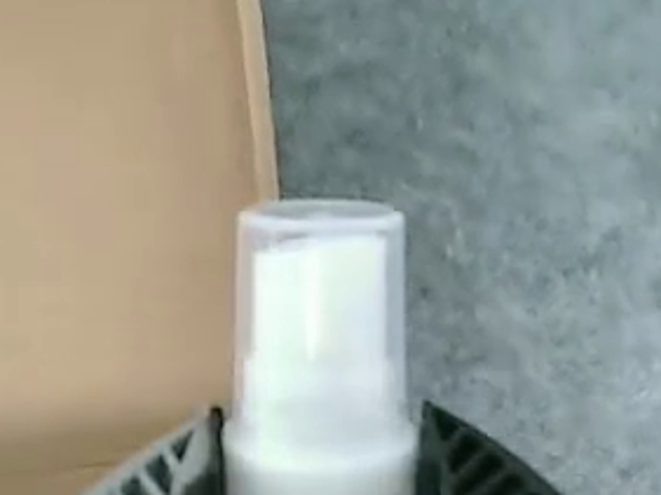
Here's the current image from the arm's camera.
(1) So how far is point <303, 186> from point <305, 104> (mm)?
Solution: 25 mm
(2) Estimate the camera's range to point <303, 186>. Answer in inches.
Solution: 12.3 in
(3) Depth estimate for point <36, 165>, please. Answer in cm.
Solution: 30.9 cm
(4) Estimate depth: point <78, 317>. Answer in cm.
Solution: 29.9 cm
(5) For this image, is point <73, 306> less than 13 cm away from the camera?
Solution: no
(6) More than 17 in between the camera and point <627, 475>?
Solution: no
